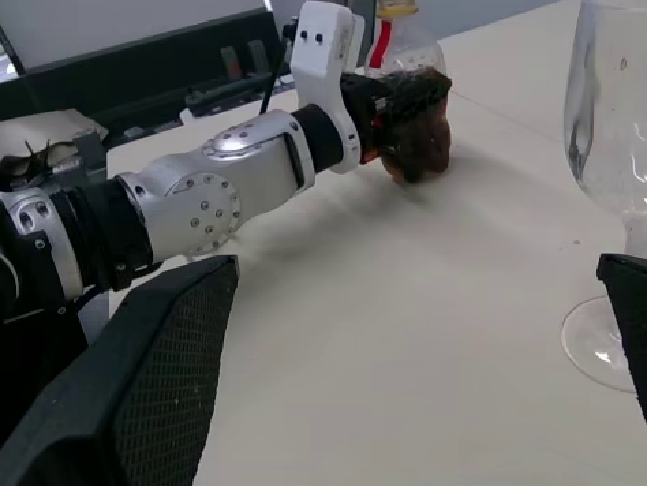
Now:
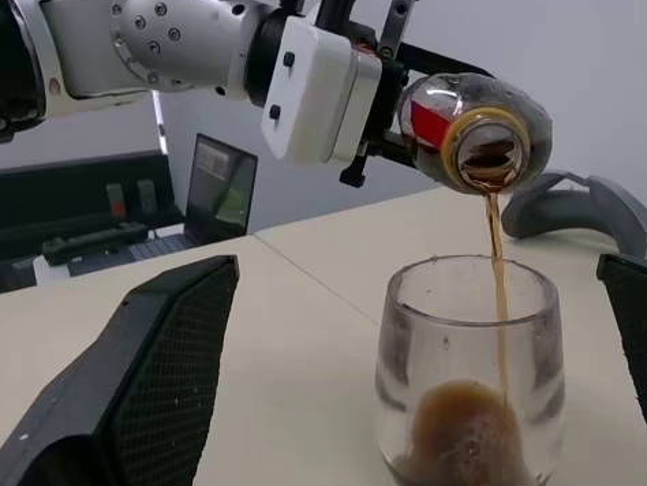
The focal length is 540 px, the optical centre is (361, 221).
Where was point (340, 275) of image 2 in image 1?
[478, 89]
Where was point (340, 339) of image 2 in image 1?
[489, 143]
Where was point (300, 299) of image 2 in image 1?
hidden
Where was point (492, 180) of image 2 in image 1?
moved
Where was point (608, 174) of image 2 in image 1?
out of view
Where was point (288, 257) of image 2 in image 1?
hidden
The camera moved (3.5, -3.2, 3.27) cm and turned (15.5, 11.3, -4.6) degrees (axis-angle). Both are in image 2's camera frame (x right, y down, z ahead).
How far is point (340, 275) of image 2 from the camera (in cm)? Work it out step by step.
In image 1: (478, 89)
Lens distortion: small
Corrected for the turn = (478, 89) rotated by (-15.5, -11.3, 4.6) degrees = (372, 244)
Parallax in x = 372 − 340 = 32 px
Pixels from centre = 372 − 361 = 11 px
Depth = (focal length × move right − pixels from centre × move ahead) ÷ parallax = (540 × 3.5 − 11 × 3.27) ÷ 32 = (1890 − 35.97) ÷ 32 = 1854.03 ÷ 32 = 57.9 cm
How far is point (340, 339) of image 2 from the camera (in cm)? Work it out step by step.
In image 1: (489, 143)
Lens distortion: small
Corrected for the turn = (489, 143) rotated by (-15.5, -11.3, 4.6) degrees = (379, 296)
Parallax in y = 296 − 339 = -43 px
Pixels from centre = 296 − 221 = 75 px
Depth = (focal length × move down − pixels from centre × move ahead) ÷ parallax = (540 × (-3.2) − 75 × 3.27) ÷ (-43) = (-1728 − 245.25) ÷ (-43) = -1973.25 ÷ (-43) = 45.9 cm
